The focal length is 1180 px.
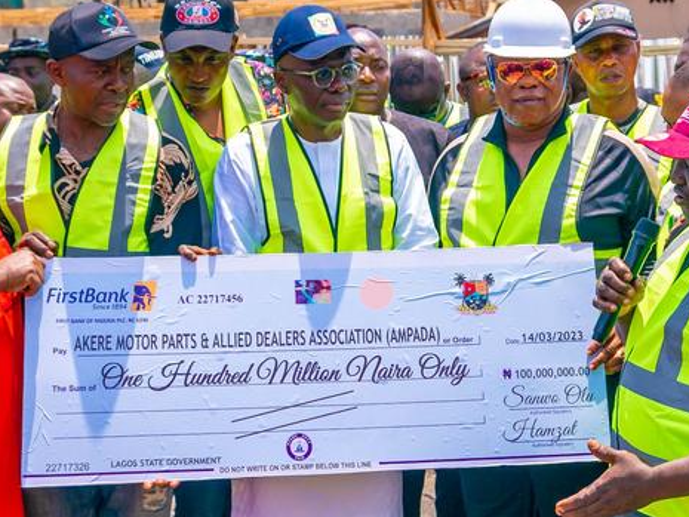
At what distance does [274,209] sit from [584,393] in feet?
4.45

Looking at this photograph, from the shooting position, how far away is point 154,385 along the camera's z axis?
437 cm

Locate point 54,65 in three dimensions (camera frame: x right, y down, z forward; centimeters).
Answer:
(-113, -75, 466)

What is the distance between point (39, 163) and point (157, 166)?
1.45ft

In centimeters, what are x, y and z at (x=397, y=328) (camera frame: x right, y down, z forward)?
(20, 26, 436)

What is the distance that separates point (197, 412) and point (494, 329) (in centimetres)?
113

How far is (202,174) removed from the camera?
17.0ft

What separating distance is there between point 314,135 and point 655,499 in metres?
2.08

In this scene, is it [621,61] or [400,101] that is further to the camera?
[400,101]

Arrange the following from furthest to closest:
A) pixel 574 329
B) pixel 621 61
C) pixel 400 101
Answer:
pixel 400 101, pixel 621 61, pixel 574 329

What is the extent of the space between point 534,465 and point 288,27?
6.36ft

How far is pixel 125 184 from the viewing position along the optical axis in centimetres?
456

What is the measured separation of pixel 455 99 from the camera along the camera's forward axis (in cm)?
1409

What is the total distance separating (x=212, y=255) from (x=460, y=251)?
3.01 feet

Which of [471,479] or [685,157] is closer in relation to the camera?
[685,157]

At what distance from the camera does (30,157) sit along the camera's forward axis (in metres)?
4.56

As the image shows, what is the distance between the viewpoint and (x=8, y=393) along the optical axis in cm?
422

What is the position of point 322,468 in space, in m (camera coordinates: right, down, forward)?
(-0.08, 0.77, 4.32)

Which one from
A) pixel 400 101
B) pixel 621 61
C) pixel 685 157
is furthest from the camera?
pixel 400 101

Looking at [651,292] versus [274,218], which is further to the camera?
[274,218]

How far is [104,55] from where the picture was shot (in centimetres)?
454

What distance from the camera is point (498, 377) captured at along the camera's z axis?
4346mm

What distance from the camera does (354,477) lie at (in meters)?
4.45
